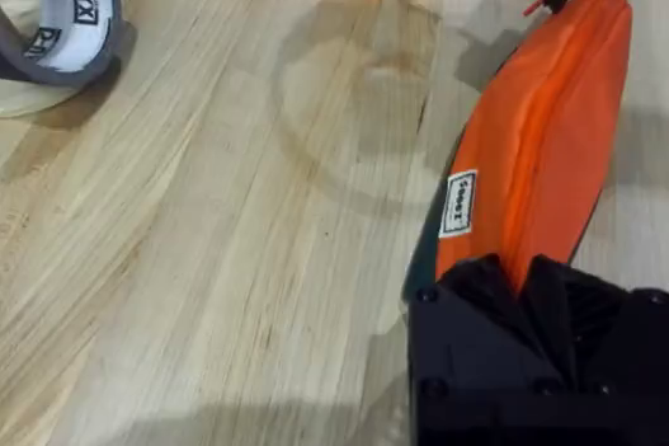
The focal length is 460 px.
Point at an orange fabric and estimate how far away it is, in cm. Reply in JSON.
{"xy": [536, 145], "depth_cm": 20.6}
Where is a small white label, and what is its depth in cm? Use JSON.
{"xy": [457, 216], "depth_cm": 23.6}
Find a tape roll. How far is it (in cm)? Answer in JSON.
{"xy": [65, 57], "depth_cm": 26.9}
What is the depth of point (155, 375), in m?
0.227
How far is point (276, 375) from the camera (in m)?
0.233
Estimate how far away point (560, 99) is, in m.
0.214
